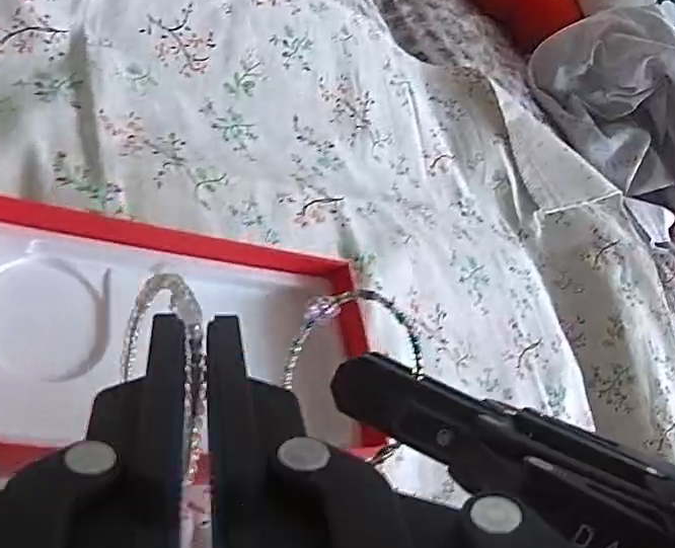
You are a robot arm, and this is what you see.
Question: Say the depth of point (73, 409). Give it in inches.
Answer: 7.9 inches

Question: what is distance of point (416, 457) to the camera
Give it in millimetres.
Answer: 348 millimetres

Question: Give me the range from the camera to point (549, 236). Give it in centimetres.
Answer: 61.2 centimetres

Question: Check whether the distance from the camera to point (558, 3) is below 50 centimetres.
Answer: No

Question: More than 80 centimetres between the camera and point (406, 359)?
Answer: No

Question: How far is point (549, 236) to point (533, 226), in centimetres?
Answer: 2.2 centimetres

